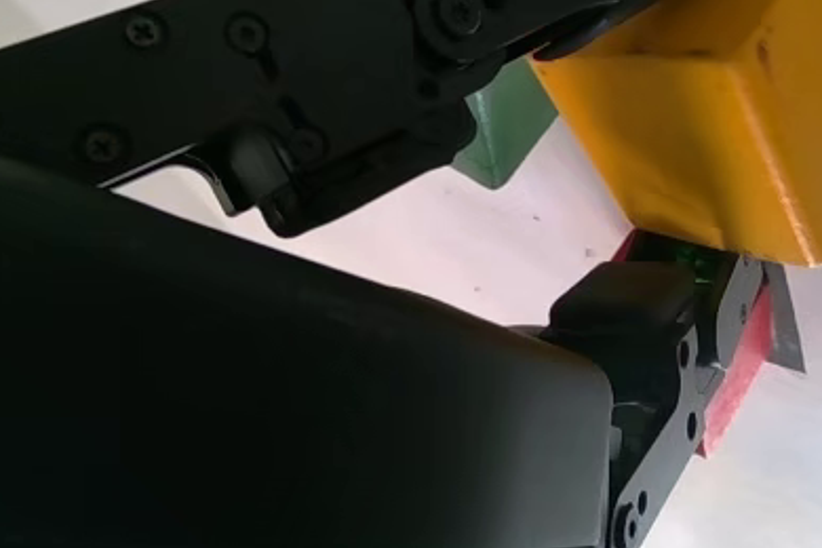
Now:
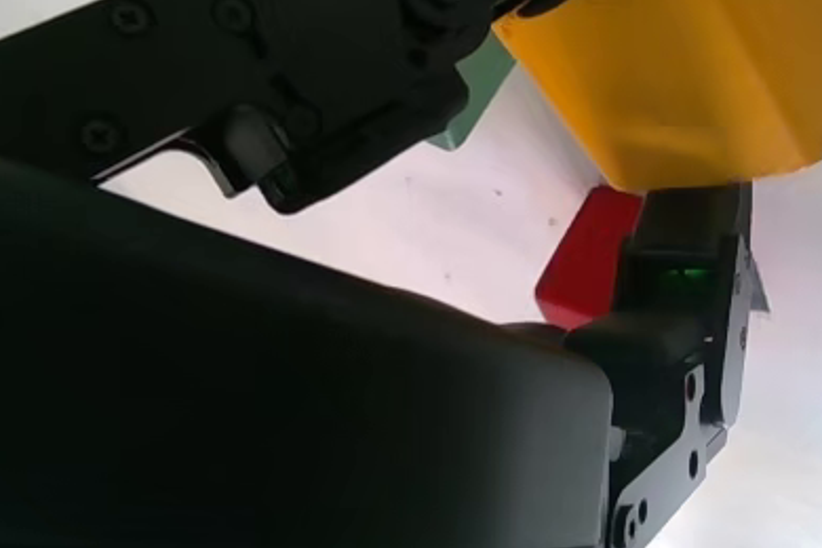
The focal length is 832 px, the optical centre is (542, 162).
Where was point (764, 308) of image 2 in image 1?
[798, 366]
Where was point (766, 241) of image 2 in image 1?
[810, 304]
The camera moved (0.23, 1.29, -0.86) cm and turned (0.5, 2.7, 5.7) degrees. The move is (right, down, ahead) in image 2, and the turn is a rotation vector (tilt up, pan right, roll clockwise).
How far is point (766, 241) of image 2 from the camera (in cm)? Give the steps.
In image 1: (810, 304)
Lens distortion: small
Corrected for the turn = (810, 304) rotated by (-0.5, -2.7, -5.7) degrees = (781, 284)
Shift in y = 284 − 241 = 43 px
Pixels from centre = 284 − 162 = 122 px
Depth = (focal length × move down − pixels from centre × move ahead) ÷ shift = (832 × 1.29 − 122 × (-0.86)) ÷ 43 = (1073.28 − (-104.92)) ÷ 43 = 1178.2 ÷ 43 = 27.4 cm
